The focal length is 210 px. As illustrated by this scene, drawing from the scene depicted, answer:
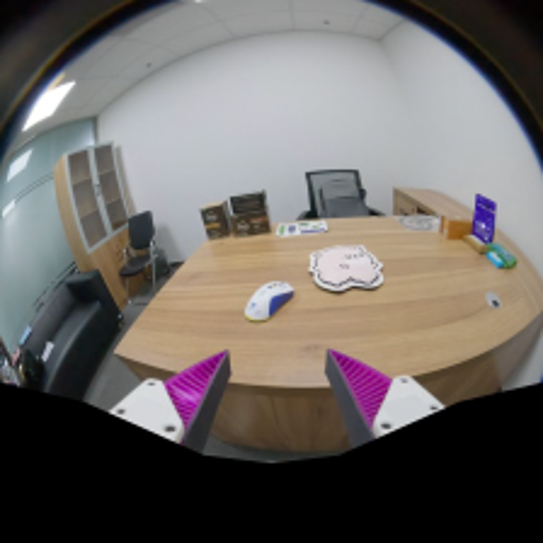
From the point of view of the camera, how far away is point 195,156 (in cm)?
183.0

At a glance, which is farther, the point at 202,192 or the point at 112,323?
the point at 202,192

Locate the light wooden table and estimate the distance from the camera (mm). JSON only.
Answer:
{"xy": [364, 328], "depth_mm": 314}

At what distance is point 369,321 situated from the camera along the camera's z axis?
12.78 inches

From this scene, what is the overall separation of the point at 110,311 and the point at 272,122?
7.415 feet

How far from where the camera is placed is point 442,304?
1.000ft

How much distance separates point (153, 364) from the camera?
0.308 metres

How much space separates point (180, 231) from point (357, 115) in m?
2.247

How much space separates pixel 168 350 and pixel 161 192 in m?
2.357

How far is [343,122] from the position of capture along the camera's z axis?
4.514 feet

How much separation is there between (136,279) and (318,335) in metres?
2.752

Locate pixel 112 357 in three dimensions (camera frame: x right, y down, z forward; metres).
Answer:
(-1.415, 0.771, 1.348)

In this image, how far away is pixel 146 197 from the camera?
2.206m

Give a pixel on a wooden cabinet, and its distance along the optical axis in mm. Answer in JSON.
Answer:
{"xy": [98, 199], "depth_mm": 1708}

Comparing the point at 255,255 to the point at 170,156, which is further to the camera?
the point at 170,156

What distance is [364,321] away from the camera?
12.92 inches

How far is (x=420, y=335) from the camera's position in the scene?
0.874 ft

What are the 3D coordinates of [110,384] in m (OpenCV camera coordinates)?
(-1.269, 0.891, 1.082)

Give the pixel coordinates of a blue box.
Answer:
(486,216)

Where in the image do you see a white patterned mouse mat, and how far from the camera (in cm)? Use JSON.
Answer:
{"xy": [350, 267], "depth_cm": 45.3}

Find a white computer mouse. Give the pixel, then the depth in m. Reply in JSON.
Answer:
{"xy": [267, 301], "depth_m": 0.380}

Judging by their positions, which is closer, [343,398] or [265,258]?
[343,398]
